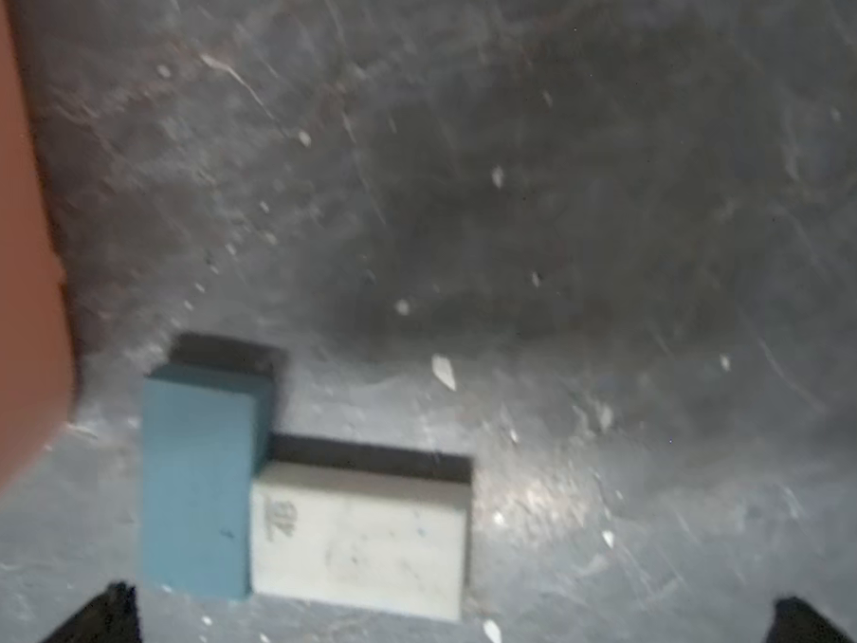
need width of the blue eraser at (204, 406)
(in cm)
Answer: Something like 2.3 centimeters.
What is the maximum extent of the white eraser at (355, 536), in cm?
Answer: Roughly 4.5 centimeters.
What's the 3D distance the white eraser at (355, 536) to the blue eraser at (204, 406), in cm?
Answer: It comes to 3.9 centimeters.
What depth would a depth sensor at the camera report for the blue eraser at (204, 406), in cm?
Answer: 12.9 centimeters from the camera.
